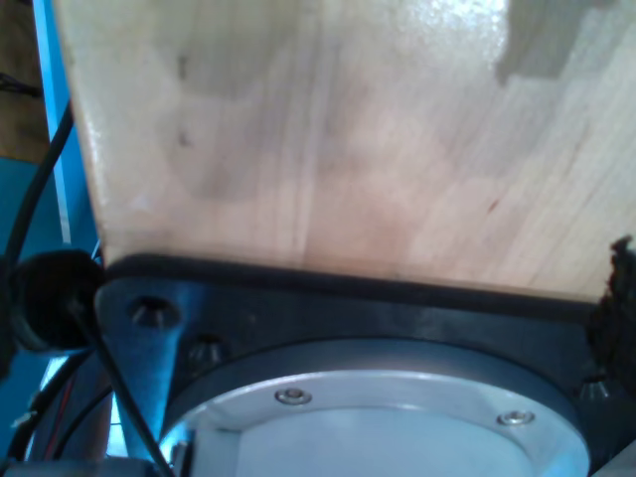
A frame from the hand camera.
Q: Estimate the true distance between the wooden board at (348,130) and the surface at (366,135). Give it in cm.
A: About 0.3 cm.
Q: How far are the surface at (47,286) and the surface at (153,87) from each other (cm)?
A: About 6.3 cm.
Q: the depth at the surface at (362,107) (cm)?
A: About 10.4 cm.
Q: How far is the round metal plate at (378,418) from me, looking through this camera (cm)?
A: About 13.9 cm.
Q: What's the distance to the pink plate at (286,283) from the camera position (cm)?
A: Not found.
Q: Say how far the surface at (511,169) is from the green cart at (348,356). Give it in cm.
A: Not in this picture.
